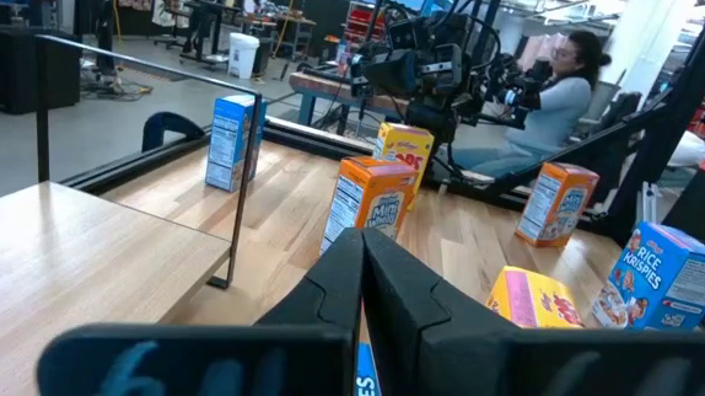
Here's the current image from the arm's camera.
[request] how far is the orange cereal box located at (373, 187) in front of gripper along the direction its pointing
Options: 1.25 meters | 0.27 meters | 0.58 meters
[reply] 0.27 meters
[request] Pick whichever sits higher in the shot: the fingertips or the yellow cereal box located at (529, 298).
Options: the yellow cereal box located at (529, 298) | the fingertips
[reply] the fingertips
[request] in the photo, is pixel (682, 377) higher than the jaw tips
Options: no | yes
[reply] no
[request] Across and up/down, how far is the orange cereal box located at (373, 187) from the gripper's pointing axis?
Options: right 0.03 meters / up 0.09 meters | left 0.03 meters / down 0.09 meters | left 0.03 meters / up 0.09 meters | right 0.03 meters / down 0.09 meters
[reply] right 0.03 meters / down 0.09 meters
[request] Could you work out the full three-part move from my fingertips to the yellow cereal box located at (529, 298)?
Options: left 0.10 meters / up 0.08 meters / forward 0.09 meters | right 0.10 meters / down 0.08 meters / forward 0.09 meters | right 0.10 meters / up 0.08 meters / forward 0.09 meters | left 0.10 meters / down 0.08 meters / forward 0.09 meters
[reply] right 0.10 meters / down 0.08 meters / forward 0.09 meters
